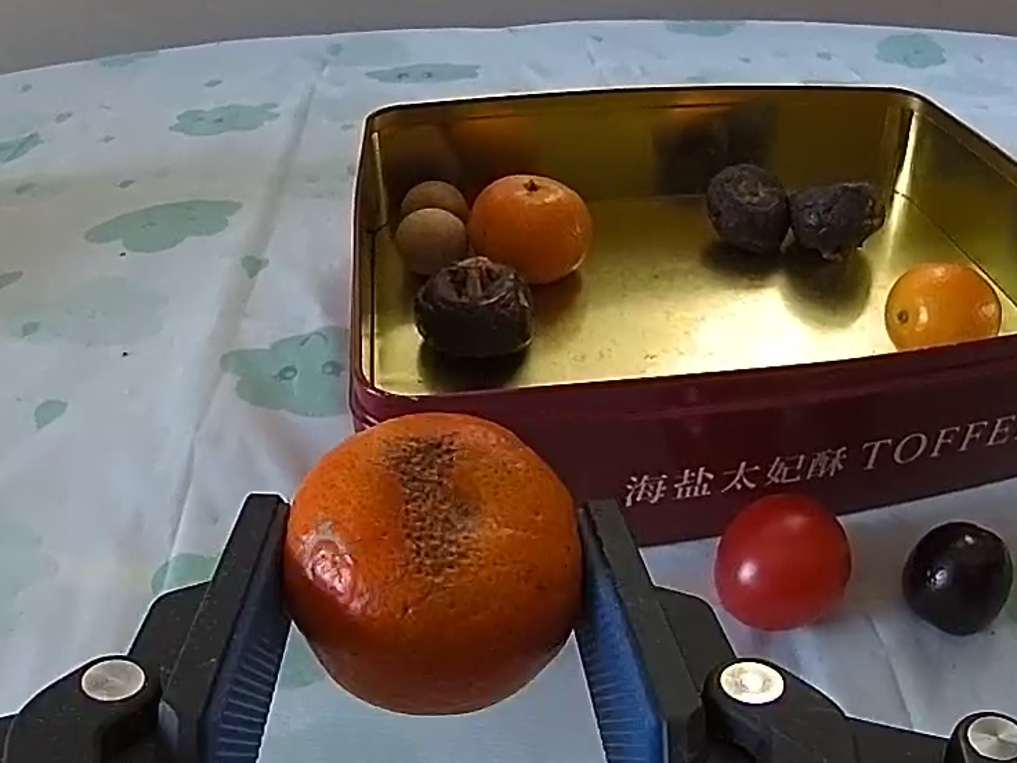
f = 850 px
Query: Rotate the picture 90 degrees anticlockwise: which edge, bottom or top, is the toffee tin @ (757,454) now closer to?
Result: top
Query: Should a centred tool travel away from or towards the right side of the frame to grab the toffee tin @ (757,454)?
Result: towards
